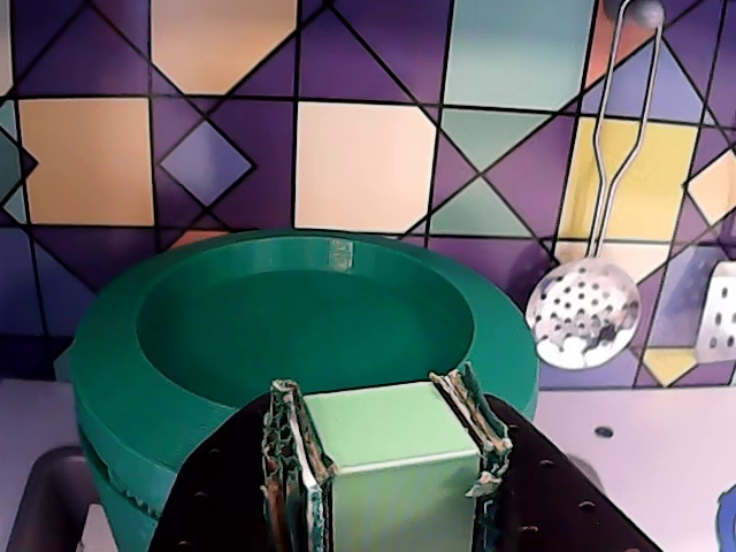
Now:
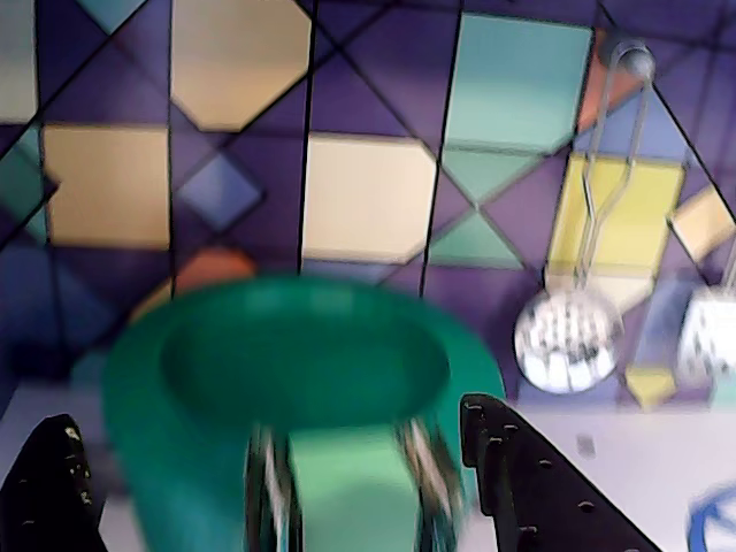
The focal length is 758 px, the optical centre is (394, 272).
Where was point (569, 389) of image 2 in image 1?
[583, 363]
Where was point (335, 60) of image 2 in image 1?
[324, 16]
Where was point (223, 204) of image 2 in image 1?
[211, 174]
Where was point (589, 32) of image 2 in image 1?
out of view
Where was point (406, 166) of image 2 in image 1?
[404, 129]
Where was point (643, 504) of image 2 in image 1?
[666, 484]
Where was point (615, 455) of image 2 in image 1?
[634, 434]
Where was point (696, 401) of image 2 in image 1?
[717, 377]
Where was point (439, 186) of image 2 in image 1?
[440, 151]
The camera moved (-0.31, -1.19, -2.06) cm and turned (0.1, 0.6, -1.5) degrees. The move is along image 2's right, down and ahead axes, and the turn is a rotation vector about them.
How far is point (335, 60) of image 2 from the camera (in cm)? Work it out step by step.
Same point in image 1: (324, 16)
Lens distortion: small
Corrected for the turn = (324, 16) rotated by (-0.1, -0.6, 1.5) degrees = (323, 15)
Shift in y = 15 - 60 = -45 px
Pixels from centre = 15 - 272 = -257 px
Depth = (focal length · move down - pixels from centre · move ahead) / shift = (758 · (-1.19) - (-257) · (-2.06)) / (-45) = (-902.02 - 529.42) / (-45) = -1431.44 / (-45) = 31.8 cm
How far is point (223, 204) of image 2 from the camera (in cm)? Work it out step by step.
Same point in image 1: (211, 174)
Lens distortion: small
Corrected for the turn = (211, 174) rotated by (-0.1, -0.6, 1.5) degrees = (205, 170)
Shift in y = 170 - 204 = -34 px
Pixels from centre = 170 - 272 = -102 px
Depth = (focal length · move down - pixels from centre · move ahead) / shift = (758 · (-1.19) - (-102) · (-2.06)) / (-34) = (-902.02 - 210.12) / (-34) = -1112.14 / (-34) = 32.7 cm
